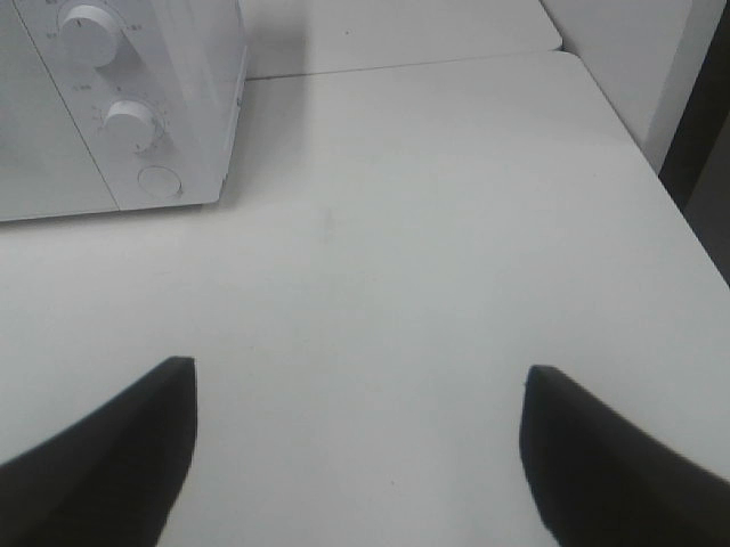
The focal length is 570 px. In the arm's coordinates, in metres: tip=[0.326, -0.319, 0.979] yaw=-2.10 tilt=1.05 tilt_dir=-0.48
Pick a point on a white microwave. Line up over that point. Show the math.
White microwave: pixel (120, 90)
Spot straight below the gripper: below the image
Error right in the image ≈ -0.199 m
Error up in the image ≈ 0.333 m
Image right, in the arm's axes = (cos(yaw), sin(yaw)) = (cos(-2.10), sin(-2.10)) = (-0.505, -0.863)
Image up, in the arm's axes = (-sin(yaw), cos(yaw)) = (0.863, -0.505)
Move = error right × image right + error up × image up = -0.199 × (-0.505, -0.863) + 0.333 × (0.863, -0.505) = (0.388, 0.004) m
Goal = tip + move = (0.326, -0.319) + (0.388, 0.004) = (0.714, -0.315) m
Length of the move = √(0.388² + 0.004²) = 0.388 m
Lined up to begin with (within 0.02 m)? 0.388 ≥ 0.02, so no
